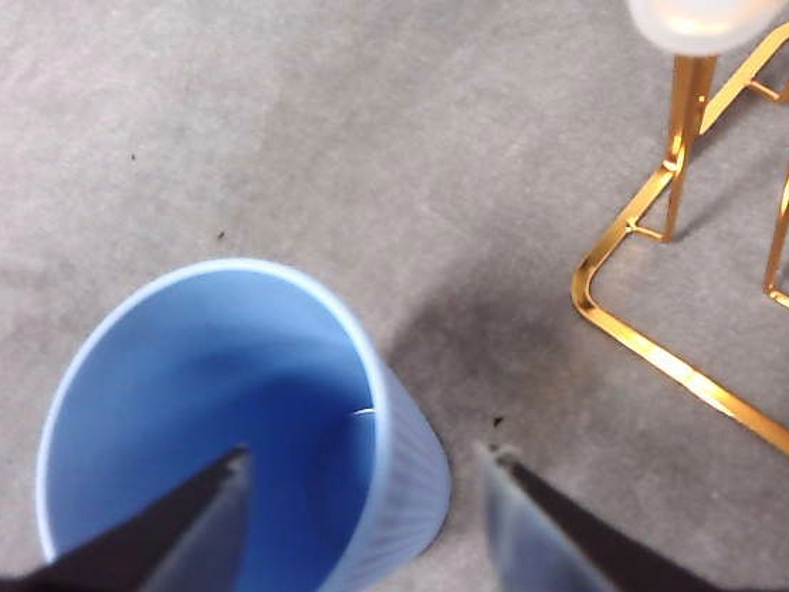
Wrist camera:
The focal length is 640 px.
Q: Please state the horizontal and vertical adjustment that aligns the gripper's axis with the pale blue ribbed plastic cup at 233,351.
A: Left by 0.039 m, then up by 0.006 m.
Q: From where this photo was taken, how far away is the pale blue ribbed plastic cup at 233,351?
A: 0.175 m.
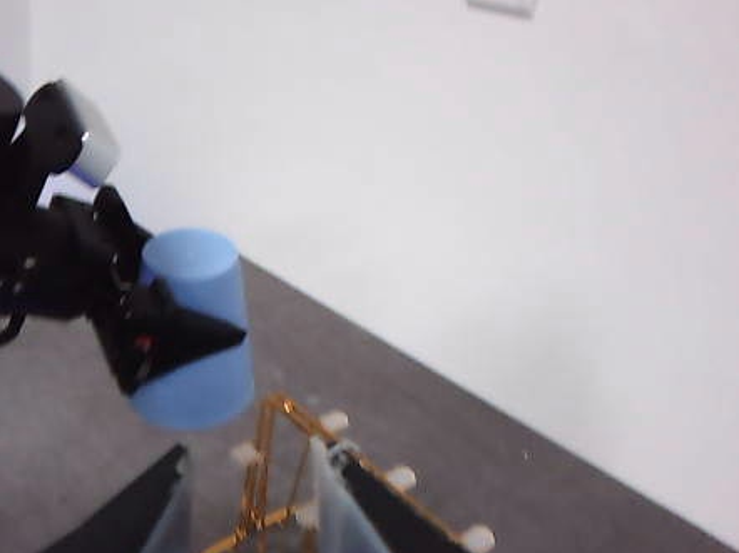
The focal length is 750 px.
Q: From where this photo was taken, how far away is the pale blue ribbed plastic cup at 199,395?
A: 0.441 m.
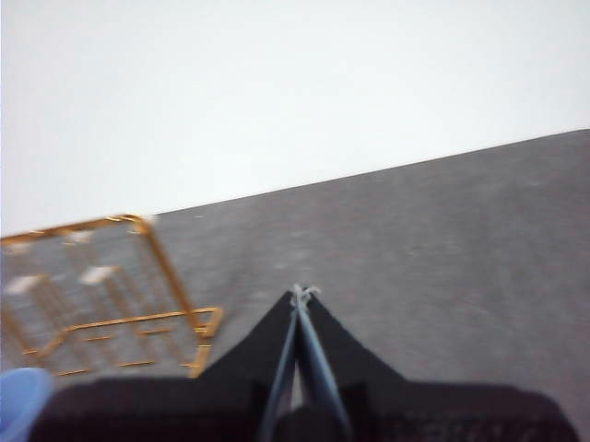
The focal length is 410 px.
Q: From where this photo was taken, how far away is the blue cup at 25,387?
A: 0.336 m.
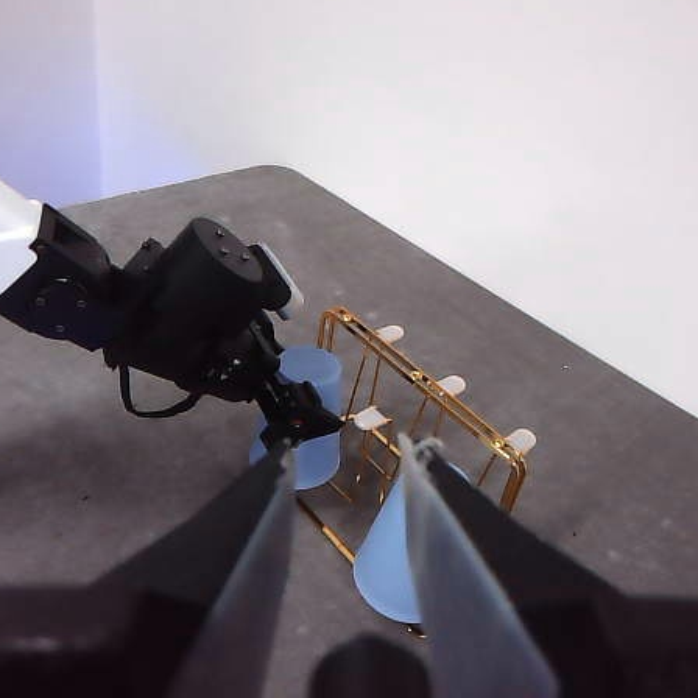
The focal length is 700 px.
Q: From where this photo was taken, how far away is the pale blue ribbed plastic cup at 303,363?
A: 0.565 m.
